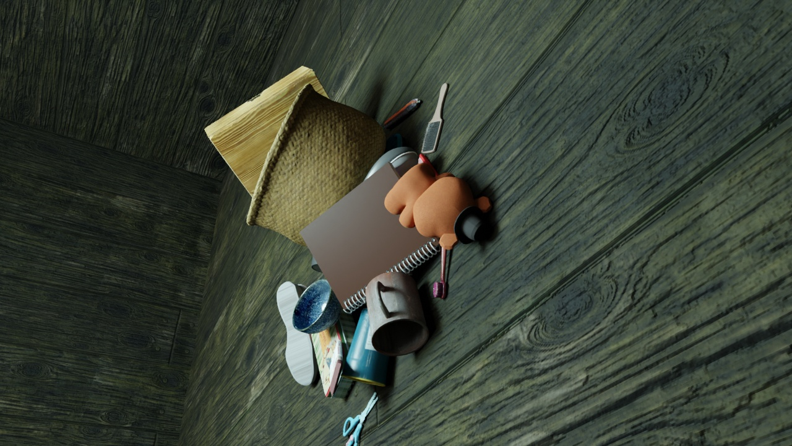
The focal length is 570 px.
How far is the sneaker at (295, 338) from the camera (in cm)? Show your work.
Edges: (289, 281), (302, 385)
Actual size parallel to the image plane: about 24.3 cm
Size in the image = sqrt((302 - 289)^2 + (385 - 281)^2) = 105 px
Depth = focal length * actual size / size in the image = 570 * 24.3 / 105 = 131.9 cm
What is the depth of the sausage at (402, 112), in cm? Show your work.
Edges: (384, 128), (421, 99)
Actual size parallel to the image plane: about 9.8 cm
Size in the image = sqrt((421 - 384)^2 + (128 - 99)^2) = 47 px
Depth = focal length * actual size / size in the image = 570 * 9.8 / 47 = 118.9 cm
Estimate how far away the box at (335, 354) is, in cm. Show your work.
Edges: (341, 312), (336, 397)
Actual size parallel to the image plane: about 17.4 cm
Size in the image = sqrt((341 - 336)^2 + (397 - 312)^2) = 85 px
Depth = focal length * actual size / size in the image = 570 * 17.4 / 85 = 116.7 cm
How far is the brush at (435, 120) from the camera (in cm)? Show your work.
Edges: (444, 82), (427, 154)
Actual size parallel to the image plane: about 13.7 cm
Size in the image = sqrt((444 - 427)^2 + (154 - 82)^2) = 74 px
Depth = focal length * actual size / size in the image = 570 * 13.7 / 74 = 105.5 cm
